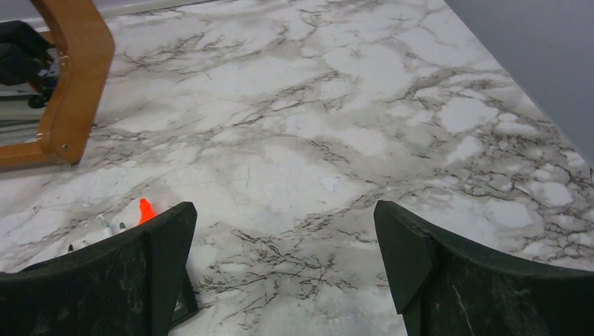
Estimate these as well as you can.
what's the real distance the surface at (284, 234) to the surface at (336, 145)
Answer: about 9.4 centimeters
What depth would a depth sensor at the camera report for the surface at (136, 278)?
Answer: about 9.3 centimeters
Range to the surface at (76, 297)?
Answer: about 6.8 centimeters
